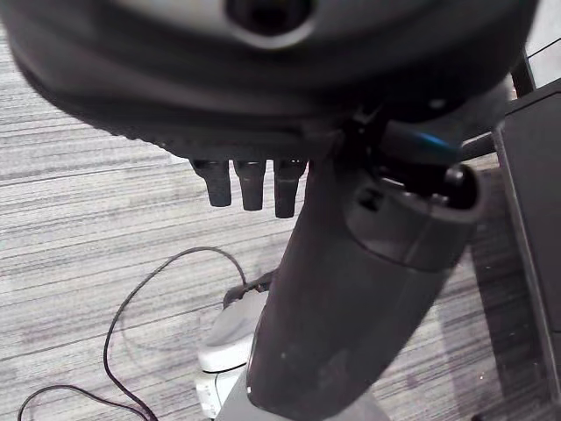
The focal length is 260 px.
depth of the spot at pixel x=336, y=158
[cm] 6.8 cm.
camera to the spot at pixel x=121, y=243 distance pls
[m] It's 0.567 m away.
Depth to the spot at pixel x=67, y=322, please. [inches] 20.7 in or so.
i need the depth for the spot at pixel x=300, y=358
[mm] That's 99 mm.
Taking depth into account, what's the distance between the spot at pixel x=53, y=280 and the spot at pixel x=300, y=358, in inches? They're about 25.0 in apart.
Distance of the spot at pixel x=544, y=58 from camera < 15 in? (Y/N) N.
